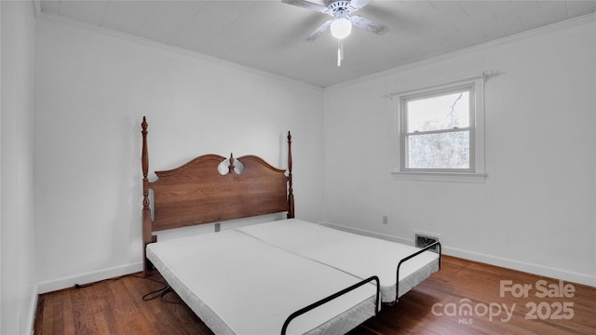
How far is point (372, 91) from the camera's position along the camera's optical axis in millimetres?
4094

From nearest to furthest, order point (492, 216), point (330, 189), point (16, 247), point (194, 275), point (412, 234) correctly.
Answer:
point (16, 247)
point (194, 275)
point (492, 216)
point (412, 234)
point (330, 189)

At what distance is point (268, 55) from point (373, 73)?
1550 mm

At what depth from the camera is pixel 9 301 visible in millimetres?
1183

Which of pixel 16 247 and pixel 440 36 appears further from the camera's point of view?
pixel 440 36

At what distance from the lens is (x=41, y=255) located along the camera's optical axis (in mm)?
2434

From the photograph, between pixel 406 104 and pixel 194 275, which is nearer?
pixel 194 275

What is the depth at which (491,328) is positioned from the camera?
6.34 feet

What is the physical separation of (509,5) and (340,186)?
9.60 ft

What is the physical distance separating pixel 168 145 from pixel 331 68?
2.23 m

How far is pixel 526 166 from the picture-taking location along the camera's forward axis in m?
2.85

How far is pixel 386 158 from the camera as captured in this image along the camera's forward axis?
13.0 ft

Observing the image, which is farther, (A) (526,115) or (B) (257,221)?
(B) (257,221)

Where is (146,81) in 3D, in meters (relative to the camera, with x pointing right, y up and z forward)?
(-1.54, 0.88, 2.97)

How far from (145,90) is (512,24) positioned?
11.7 ft

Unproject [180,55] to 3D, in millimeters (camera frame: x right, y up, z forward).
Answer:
(-1286, 1225, 3174)

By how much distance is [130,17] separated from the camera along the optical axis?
2.48m

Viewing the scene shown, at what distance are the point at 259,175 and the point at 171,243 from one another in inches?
54.4

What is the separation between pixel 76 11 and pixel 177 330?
8.57ft

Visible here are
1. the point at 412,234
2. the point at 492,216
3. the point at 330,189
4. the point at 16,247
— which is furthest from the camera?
the point at 330,189

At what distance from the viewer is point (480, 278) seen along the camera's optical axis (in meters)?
2.74

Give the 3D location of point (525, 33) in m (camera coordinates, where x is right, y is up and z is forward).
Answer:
(2.19, 1.29, 2.80)

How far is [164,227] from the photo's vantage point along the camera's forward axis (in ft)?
9.75
